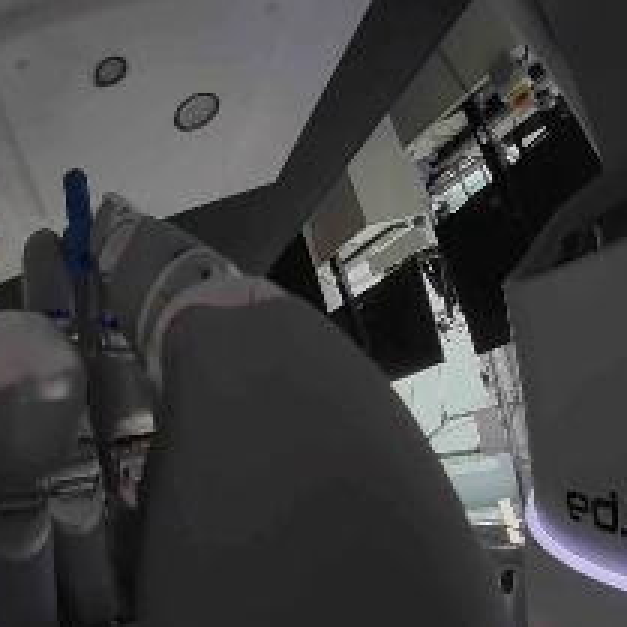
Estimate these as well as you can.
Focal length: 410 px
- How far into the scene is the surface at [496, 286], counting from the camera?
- around 114.0 centimeters
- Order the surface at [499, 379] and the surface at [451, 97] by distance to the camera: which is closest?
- the surface at [451, 97]
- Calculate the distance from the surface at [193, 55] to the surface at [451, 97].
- around 100.2 centimeters
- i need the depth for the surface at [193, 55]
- around 14.3 centimeters
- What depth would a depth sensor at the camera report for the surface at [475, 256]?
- around 117.9 centimeters
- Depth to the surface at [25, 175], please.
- around 14.4 centimeters
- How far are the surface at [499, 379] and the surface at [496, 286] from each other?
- around 204.9 centimeters
